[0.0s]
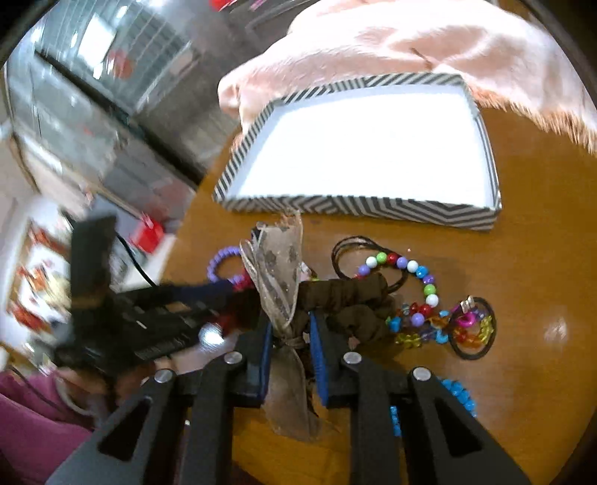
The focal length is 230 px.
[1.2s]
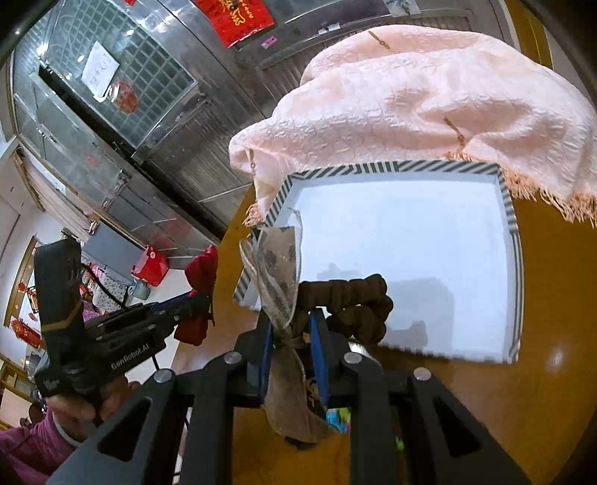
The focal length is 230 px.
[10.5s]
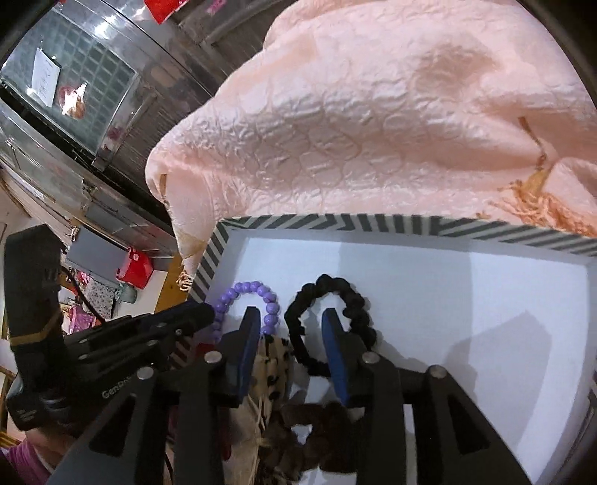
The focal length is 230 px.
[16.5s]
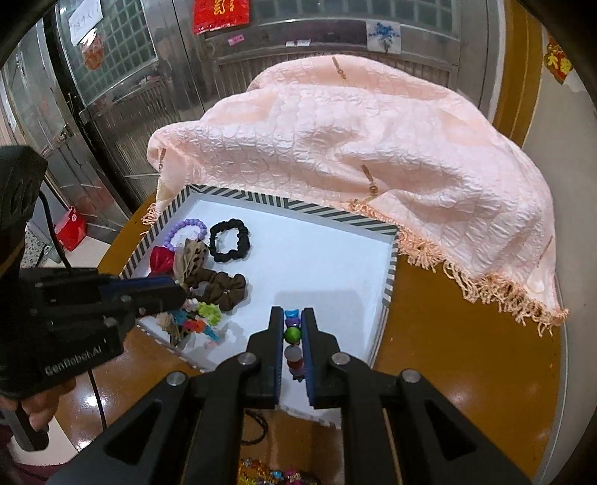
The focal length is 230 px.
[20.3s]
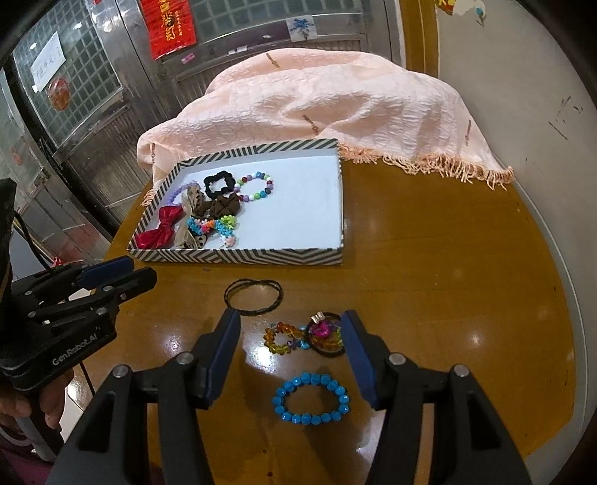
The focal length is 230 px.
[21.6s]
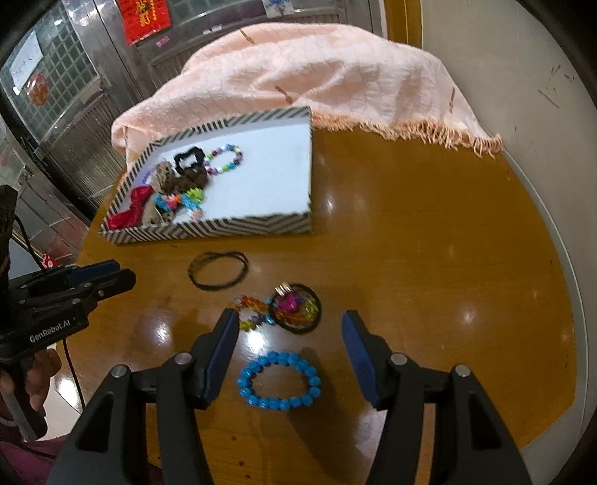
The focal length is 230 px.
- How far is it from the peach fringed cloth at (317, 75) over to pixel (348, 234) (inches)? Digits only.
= 11.5
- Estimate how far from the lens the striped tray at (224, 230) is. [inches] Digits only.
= 9.5
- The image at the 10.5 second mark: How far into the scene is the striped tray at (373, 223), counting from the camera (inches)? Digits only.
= 5.2
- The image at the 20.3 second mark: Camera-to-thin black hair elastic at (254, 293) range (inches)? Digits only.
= 10.3
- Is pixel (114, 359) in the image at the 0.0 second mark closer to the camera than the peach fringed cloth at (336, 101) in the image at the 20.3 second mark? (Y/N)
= Y.
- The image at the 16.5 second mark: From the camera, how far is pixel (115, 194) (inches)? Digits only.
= 41.9
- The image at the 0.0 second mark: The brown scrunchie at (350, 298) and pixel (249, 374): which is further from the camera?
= brown scrunchie at (350, 298)
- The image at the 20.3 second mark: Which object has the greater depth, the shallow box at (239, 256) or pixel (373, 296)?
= shallow box at (239, 256)
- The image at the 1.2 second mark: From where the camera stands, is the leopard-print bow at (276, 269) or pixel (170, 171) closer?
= leopard-print bow at (276, 269)
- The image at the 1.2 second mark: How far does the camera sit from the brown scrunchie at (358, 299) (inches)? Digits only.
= 5.1
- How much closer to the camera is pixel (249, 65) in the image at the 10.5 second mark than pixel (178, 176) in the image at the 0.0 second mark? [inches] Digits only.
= 43.4
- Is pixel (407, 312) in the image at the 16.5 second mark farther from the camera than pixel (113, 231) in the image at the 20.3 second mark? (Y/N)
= N.
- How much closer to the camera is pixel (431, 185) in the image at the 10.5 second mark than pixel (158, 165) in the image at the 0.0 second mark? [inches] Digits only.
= 39.6
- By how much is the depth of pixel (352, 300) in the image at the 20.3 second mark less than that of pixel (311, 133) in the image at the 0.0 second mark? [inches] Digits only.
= 2.8
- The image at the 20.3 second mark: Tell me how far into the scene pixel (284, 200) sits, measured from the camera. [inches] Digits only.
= 13.1
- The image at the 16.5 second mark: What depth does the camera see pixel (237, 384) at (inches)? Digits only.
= 2.6
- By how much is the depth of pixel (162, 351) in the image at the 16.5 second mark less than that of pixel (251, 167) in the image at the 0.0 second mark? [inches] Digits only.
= 4.3
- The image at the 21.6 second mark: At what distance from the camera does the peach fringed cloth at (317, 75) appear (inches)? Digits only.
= 11.8
